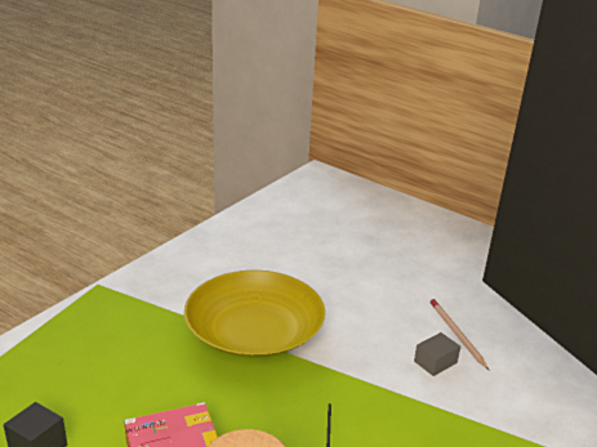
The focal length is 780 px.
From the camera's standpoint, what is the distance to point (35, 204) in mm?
2669

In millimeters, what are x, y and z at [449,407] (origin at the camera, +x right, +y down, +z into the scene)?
(169, 207, 857)

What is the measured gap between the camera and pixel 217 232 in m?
1.155

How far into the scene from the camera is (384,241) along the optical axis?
1157mm

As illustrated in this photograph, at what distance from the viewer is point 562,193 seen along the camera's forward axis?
68.5 cm

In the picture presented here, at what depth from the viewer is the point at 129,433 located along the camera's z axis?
2.513 feet

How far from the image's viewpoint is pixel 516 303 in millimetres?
771

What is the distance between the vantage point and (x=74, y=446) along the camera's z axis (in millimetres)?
789

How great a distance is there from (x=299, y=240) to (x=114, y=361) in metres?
0.351

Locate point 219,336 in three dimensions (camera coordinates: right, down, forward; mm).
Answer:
(-94, 136, 940)

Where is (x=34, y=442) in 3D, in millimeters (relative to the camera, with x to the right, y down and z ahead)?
(-248, 207, 746)

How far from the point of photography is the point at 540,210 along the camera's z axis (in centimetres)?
71.4

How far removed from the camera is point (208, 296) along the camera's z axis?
982 mm
